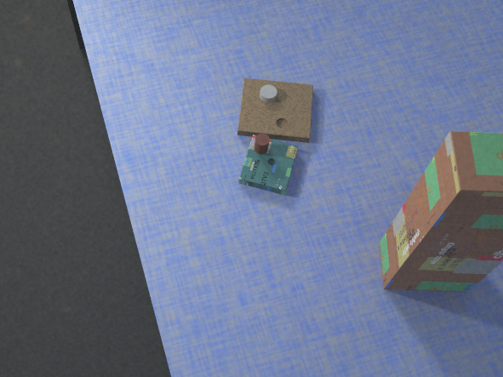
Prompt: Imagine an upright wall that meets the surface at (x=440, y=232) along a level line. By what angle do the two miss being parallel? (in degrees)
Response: 0

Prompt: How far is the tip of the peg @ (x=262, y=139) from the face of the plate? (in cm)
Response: 2.0

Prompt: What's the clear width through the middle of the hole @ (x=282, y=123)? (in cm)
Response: 1.5

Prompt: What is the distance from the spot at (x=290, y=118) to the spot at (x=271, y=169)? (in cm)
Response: 7.7

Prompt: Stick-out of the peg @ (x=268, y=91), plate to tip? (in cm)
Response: 0.8

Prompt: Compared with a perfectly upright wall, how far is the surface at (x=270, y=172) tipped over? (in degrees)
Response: 90

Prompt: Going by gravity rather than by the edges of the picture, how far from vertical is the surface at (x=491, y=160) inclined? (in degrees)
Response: 90

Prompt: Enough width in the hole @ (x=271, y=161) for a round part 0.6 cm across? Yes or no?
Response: yes

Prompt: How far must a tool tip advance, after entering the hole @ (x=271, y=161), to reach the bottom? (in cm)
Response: 0.4

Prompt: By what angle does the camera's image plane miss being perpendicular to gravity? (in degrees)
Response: 29

